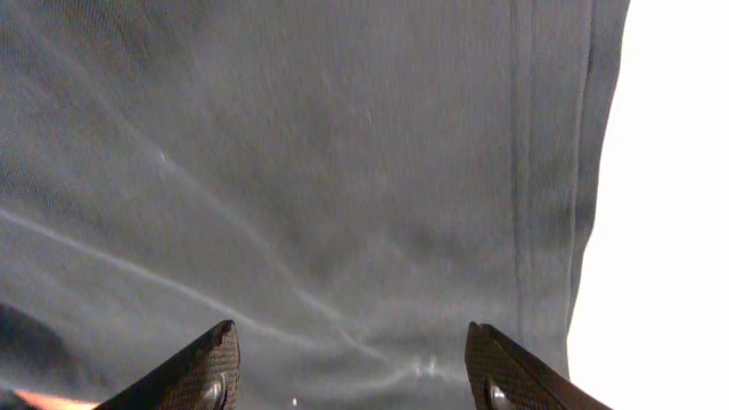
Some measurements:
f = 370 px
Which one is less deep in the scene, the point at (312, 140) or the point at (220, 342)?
the point at (220, 342)
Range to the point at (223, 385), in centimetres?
approximately 8.3 cm
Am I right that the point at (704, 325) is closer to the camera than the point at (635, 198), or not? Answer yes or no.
no
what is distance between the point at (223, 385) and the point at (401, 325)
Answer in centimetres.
approximately 9.9 cm
